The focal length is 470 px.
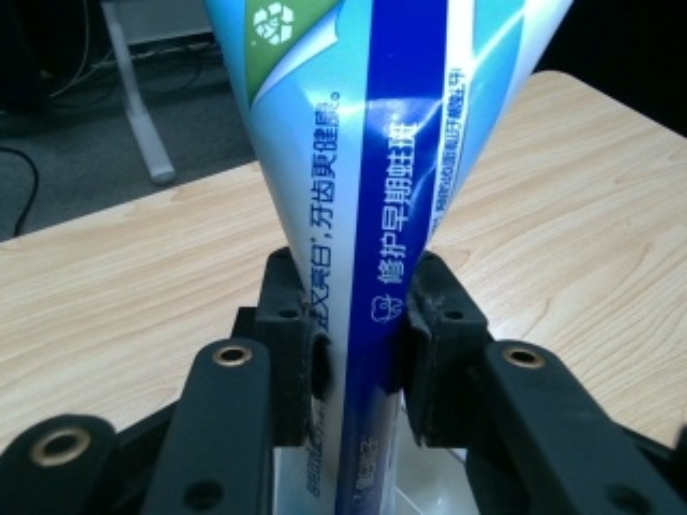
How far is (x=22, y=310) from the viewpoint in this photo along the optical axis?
0.956 feet

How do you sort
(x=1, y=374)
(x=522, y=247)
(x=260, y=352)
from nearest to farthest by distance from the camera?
1. (x=260, y=352)
2. (x=1, y=374)
3. (x=522, y=247)

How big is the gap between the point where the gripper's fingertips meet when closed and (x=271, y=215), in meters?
0.263

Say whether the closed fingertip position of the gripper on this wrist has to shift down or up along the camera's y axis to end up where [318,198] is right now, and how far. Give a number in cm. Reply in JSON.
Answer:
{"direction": "up", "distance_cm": 1.7}

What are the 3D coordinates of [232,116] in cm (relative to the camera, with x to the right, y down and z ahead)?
(-37.4, -47.3, 154.1)

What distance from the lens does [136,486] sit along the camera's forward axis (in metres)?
0.061

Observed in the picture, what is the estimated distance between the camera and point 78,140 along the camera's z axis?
1.398 meters

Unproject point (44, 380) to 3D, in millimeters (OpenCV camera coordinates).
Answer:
(-179, 74, 263)

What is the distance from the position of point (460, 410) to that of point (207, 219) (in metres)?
0.311

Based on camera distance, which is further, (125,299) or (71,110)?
(71,110)

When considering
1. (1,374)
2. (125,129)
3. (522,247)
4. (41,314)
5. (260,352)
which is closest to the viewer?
(260,352)

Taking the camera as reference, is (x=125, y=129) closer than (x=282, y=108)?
No

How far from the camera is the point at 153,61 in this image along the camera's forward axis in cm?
174.3

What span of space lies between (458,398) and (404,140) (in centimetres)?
4.3

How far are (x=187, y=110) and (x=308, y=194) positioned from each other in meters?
1.634

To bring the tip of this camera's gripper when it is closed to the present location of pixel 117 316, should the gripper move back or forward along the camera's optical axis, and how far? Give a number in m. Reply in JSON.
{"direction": "forward", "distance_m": 0.182}

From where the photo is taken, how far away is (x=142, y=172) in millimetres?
1328

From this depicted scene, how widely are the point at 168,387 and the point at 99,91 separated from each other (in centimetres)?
165.5

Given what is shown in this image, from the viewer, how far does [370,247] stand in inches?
3.09

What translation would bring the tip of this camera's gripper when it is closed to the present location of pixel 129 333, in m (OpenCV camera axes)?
(-0.138, 0.041, 0.175)

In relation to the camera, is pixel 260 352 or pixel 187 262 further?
pixel 187 262

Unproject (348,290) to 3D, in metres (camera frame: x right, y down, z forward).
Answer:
(0.001, 0.006, 0.081)

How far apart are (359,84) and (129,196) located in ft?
4.396

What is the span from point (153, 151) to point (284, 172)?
1409 mm

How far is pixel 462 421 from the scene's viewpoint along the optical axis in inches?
3.17

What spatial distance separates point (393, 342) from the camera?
3.39 inches

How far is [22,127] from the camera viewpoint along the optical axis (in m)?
1.417
